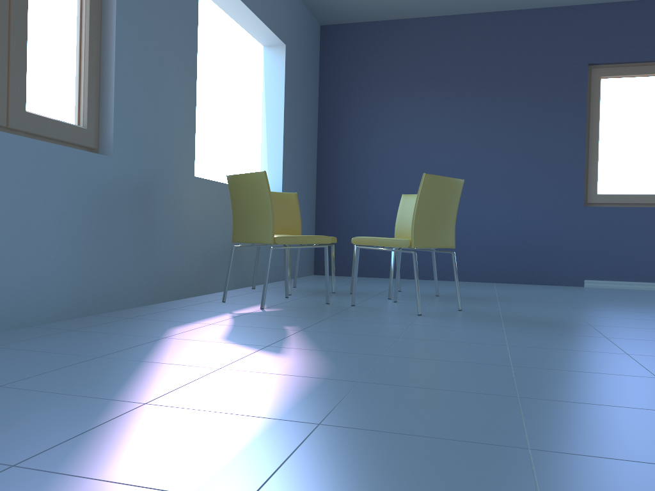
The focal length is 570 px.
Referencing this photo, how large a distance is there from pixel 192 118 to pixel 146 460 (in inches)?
105

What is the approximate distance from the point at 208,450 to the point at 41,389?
1.89 feet

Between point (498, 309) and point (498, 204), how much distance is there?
7.57 ft

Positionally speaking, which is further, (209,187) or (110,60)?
(209,187)

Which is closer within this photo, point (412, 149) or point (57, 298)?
point (57, 298)

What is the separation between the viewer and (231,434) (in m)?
1.04

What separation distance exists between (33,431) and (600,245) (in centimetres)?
494

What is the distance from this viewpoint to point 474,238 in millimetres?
5273

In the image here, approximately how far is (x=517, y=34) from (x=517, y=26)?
3.0 inches

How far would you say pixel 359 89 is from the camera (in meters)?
5.57

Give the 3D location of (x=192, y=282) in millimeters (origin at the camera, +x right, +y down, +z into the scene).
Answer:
(-794, 221, 3343)

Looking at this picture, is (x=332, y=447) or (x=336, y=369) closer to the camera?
(x=332, y=447)

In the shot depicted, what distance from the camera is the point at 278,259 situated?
4715mm

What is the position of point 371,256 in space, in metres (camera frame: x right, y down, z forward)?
(0.43, 0.11, 5.54)

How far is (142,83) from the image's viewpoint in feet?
9.22

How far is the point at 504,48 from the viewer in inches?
205

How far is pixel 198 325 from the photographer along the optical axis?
2308mm

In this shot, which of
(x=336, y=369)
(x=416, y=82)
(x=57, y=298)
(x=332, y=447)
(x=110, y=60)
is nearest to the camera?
(x=332, y=447)

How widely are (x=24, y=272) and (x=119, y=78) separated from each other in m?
1.02

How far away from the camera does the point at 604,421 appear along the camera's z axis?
117 centimetres

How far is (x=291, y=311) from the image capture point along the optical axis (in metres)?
2.81

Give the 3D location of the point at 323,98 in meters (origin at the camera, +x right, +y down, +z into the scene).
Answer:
(-0.04, -1.47, 5.66)

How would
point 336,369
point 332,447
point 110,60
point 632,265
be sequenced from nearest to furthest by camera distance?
point 332,447 → point 336,369 → point 110,60 → point 632,265
